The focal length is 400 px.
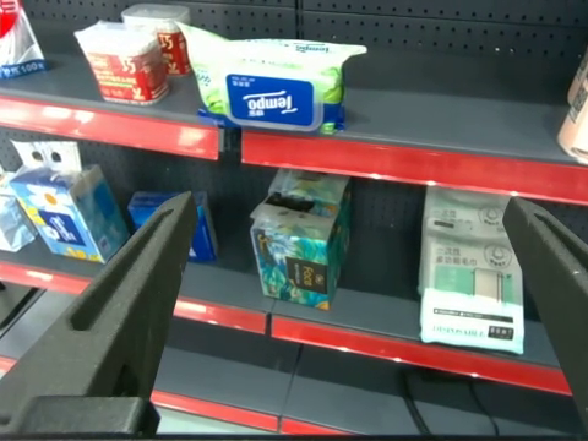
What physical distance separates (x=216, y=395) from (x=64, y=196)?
56.2 centimetres

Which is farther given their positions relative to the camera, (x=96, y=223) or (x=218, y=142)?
(x=96, y=223)

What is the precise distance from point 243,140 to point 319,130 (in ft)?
0.310

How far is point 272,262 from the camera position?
2.297 ft

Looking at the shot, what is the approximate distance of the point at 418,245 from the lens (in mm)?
868

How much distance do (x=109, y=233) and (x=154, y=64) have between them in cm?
42.5

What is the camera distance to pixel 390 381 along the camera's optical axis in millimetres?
998

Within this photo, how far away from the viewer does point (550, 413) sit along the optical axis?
0.921 m

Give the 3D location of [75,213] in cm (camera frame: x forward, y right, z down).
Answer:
(75.5, -39.1, -1.2)

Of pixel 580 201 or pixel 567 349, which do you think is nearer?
pixel 567 349

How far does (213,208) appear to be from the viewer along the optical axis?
98.3 centimetres

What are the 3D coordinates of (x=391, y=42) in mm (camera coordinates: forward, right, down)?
(651, 159, -290)

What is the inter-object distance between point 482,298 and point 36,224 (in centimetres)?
83.8

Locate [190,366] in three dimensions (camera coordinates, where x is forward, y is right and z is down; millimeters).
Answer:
(1031, -258, 368)

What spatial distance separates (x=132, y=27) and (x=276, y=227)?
33.1 cm

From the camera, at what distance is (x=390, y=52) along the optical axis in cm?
65.5

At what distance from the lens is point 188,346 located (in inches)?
42.37

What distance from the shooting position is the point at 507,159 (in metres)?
0.431

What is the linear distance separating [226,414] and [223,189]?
0.534 metres

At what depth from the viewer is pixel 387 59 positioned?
0.634 metres

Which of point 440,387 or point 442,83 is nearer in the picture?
point 442,83

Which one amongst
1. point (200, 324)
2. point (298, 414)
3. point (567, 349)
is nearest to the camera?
point (567, 349)

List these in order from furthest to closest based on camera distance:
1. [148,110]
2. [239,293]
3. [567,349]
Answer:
1. [239,293]
2. [148,110]
3. [567,349]
